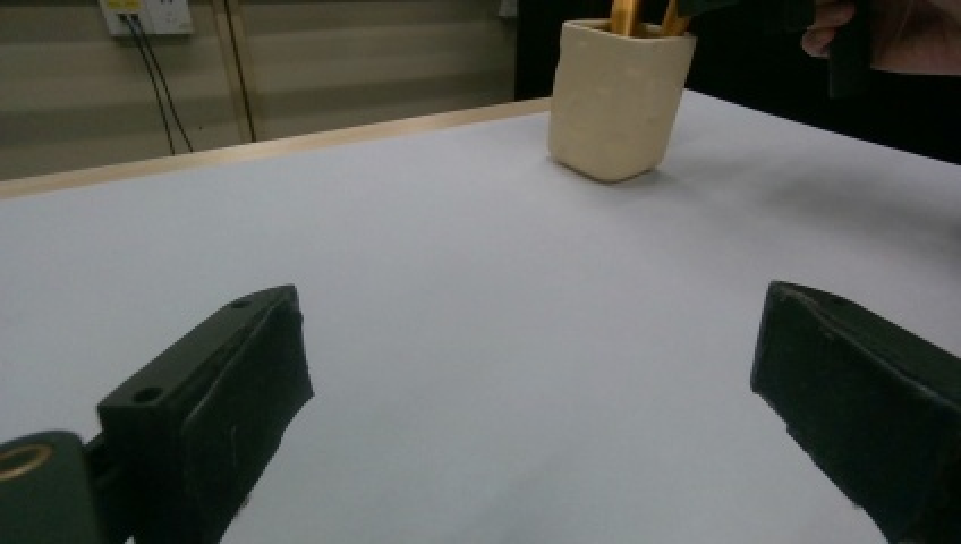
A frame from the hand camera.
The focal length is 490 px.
(1) Width of the cup seen at column 617, row 96 greater than 60 mm? Yes or no?
Solution: yes
